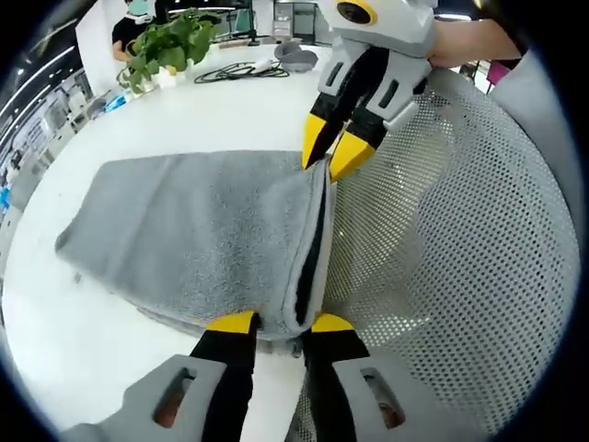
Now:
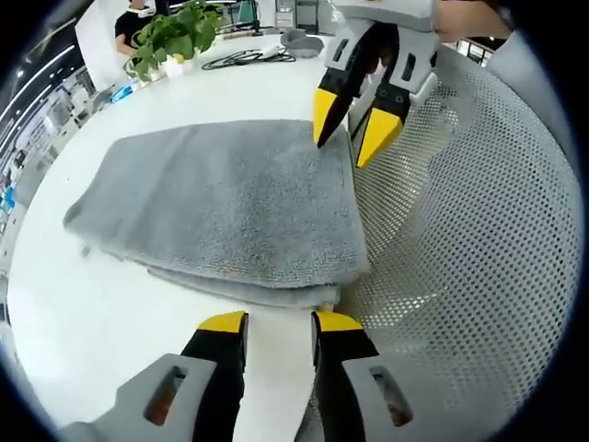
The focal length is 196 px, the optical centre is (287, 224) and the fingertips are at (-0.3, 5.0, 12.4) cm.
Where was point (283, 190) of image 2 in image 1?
[263, 237]
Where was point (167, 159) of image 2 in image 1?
[153, 191]
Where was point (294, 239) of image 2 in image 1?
[271, 293]
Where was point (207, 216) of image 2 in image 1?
[189, 263]
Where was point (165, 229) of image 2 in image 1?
[151, 271]
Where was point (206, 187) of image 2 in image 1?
[189, 230]
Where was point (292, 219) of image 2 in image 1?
[270, 271]
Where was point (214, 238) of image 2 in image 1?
[197, 288]
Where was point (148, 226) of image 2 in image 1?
[135, 264]
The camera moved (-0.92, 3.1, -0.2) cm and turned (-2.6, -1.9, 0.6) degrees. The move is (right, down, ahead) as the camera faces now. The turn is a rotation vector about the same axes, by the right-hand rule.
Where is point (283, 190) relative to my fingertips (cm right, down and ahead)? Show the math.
Match in image 1: (263, 237)
Lens distortion: small
Without the rotation = (263, 237) rotated by (2.6, 1.9, -0.6) degrees = (270, 228)
Disparity in y = 228 - 190 = 38 px
Pixels from centre = 228 - 224 = 4 px
Depth = (focal length × move down - pixels from centre × move ahead) / disparity = (196 × 3.1 - 4 × (-0.2)) / 38 = (607.6 - (-0.8)) / 38 = 608.4 / 38 = 16.0 cm
Right of the camera = (x - centre x) × depth / focal length = (283 - 287) × 16.0 / 196 = -0.3 cm
Down from the camera = (y - centre y) × depth / focal length = (190 - 224) × 16.0 / 196 = -2.8 cm
From the fingertips = (right, down, depth) - fingertips = (-0.3, -2.8, 16.0) - (-0.3, 5.0, 12.4) = (0.0, -7.8, 3.6) cm
Would closing now pinch that exact spot? no
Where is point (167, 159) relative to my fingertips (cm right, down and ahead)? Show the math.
Match in image 1: (153, 191)
Lens distortion: too large to triangulate
Depth by eye ≈ 18.2 cm
Right of the camera ≈ -13.5 cm
Down from the camera ≈ -7.3 cm
From the fingertips = (right, down, depth) - fingertips = (-13.5, -7.3, 18.2) - (-0.3, 5.0, 12.4) = (-13.2, -12.3, 5.8) cm
Would closing now pinch that exact spot? no
